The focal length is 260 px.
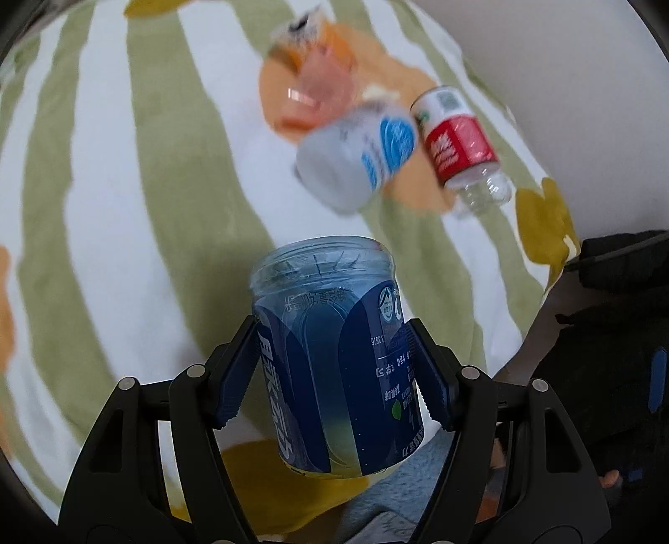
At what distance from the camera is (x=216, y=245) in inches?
5.83

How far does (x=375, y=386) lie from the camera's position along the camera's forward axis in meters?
0.080

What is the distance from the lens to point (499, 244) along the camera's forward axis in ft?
0.823

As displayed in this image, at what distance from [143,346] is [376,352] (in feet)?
0.431

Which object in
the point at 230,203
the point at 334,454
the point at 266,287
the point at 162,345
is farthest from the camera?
the point at 230,203

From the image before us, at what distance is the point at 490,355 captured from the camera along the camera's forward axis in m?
0.209

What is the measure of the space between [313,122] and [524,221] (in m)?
0.307

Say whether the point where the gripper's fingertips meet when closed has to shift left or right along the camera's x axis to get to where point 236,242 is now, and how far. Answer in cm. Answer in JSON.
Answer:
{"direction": "left", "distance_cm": 6.1}

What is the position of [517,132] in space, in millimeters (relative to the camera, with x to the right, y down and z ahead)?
(361, -254, 365)

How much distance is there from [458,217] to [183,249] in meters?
0.234

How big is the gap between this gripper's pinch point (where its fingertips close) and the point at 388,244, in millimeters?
87

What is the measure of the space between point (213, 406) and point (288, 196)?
5.63 inches

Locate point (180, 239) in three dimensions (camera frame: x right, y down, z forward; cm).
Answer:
(-9.6, -1.3, 14.0)

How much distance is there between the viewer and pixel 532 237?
0.287 meters

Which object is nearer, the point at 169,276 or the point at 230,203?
the point at 169,276

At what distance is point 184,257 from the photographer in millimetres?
138

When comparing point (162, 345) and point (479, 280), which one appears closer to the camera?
point (162, 345)

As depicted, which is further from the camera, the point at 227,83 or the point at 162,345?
the point at 227,83

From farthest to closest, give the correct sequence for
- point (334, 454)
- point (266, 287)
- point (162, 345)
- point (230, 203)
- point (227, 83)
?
point (227, 83) → point (230, 203) → point (162, 345) → point (266, 287) → point (334, 454)

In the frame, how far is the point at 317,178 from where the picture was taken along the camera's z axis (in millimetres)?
162

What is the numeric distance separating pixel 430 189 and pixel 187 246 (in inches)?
8.03

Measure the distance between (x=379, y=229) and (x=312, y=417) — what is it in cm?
14.4

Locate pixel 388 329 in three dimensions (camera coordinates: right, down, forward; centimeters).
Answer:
(2.0, 2.5, 9.0)

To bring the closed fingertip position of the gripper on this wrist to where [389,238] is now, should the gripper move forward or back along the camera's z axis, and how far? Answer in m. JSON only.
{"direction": "forward", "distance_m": 0.061}

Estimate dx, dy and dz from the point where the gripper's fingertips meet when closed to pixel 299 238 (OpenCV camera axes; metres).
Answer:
(-0.023, -0.050, 0.038)

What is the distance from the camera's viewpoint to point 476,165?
0.191 meters

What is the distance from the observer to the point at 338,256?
91mm
